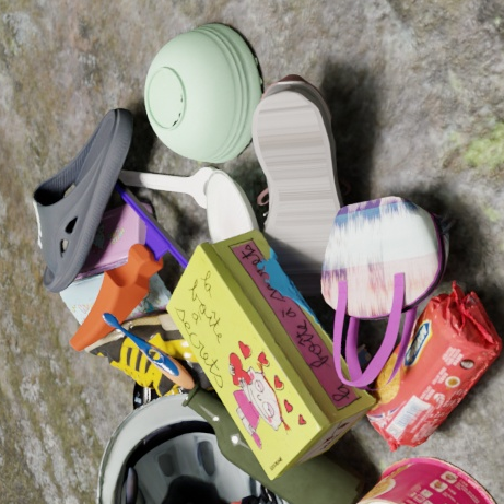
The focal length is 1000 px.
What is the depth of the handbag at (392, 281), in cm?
92.0
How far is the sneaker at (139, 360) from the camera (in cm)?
124.9
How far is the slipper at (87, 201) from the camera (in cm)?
125.6
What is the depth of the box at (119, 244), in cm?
132.9
